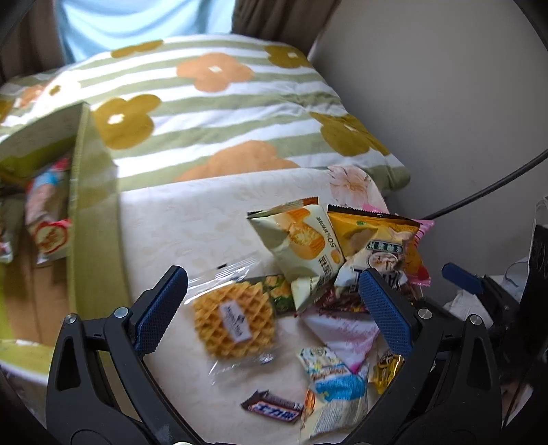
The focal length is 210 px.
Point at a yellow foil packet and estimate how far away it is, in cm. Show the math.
Position in the image: (295, 230)
Edges: (281, 205), (324, 287)
Size in pixels = sqrt((324 - 281)^2 + (287 - 205)^2) = 93 px
Actual size: about 9.3 cm
Depth = focal length * actual size / size in pixels = 210 * 9.3 / 93 = 21.0 cm
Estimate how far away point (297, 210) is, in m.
0.217
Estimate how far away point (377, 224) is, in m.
0.203
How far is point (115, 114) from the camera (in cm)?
43.1
